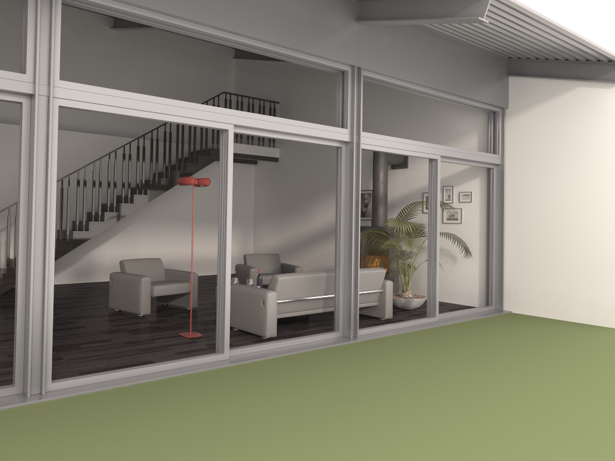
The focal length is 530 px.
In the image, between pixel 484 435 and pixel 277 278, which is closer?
pixel 484 435

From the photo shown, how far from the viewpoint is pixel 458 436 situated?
10.9ft

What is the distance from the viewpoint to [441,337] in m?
6.14

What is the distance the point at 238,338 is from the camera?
5934mm

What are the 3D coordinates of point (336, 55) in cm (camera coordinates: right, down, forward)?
(32, -168, 578)

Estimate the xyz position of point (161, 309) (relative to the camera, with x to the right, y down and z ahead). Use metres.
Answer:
(-2.12, 1.44, 7.70)

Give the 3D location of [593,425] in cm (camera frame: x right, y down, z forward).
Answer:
(190, 143, 353)

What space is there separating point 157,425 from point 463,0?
4407mm

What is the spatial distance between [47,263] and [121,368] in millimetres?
1288

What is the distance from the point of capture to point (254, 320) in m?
5.99

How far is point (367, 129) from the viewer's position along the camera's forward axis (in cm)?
1032

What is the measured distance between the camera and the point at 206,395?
13.1 ft

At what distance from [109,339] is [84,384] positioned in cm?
169

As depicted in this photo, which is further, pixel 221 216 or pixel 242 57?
pixel 242 57

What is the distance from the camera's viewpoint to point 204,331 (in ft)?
20.5

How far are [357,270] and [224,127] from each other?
2.24 metres

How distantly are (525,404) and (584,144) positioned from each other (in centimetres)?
456

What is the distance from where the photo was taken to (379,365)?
4.92m

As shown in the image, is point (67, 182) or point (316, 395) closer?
point (316, 395)

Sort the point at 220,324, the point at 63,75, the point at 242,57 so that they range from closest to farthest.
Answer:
the point at 220,324
the point at 63,75
the point at 242,57

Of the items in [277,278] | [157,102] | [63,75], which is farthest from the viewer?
[63,75]

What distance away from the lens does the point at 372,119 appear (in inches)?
403

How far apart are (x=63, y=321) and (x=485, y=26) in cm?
626
